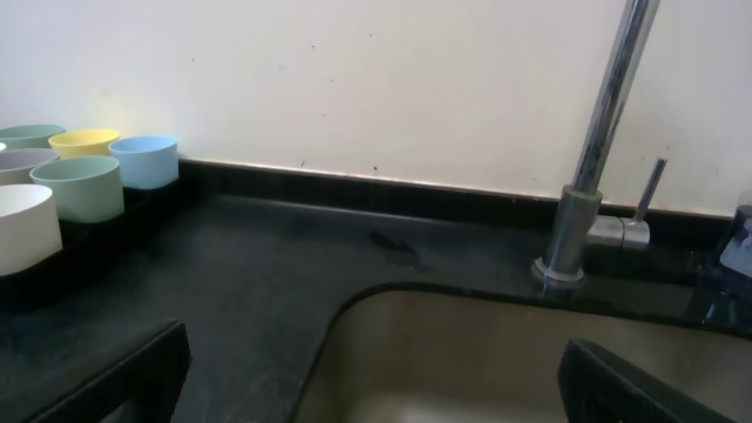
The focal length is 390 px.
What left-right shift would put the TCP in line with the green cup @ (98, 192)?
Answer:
29.3cm to the left.
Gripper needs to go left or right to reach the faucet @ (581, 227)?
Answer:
Right.
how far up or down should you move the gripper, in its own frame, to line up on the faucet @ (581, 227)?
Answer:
11.4cm down.
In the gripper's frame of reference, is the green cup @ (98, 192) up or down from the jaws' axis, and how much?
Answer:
9.1cm down.
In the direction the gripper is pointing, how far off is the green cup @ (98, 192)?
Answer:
About 28.6cm.
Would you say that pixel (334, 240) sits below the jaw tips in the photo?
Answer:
No.
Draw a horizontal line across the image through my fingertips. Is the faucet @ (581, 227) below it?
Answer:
No.
